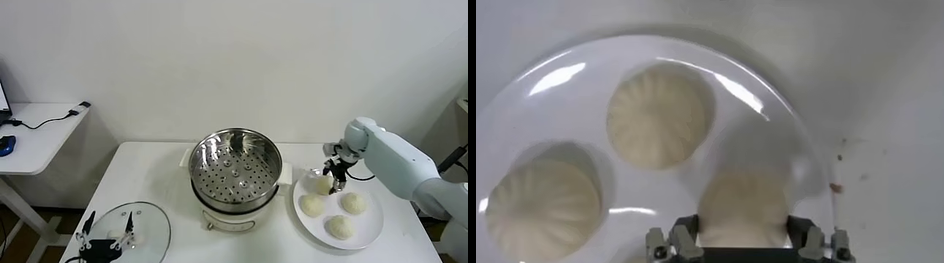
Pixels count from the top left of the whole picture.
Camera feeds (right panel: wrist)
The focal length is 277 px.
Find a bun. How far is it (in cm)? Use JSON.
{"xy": [743, 210], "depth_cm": 22.5}
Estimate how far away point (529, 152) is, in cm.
23.4
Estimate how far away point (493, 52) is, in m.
0.239
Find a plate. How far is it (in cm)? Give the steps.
Position in the image: (567, 77)
Opposite edges: (580, 44), (644, 242)
Span in pixels = sqrt((644 - 580)^2 + (242 - 44)^2) = 208 px
Real span: about 17.7 cm
Distance = focal length * real span / span in pixels = 277 * 17.7 / 208 = 23.6 cm
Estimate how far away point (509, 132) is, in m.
0.227
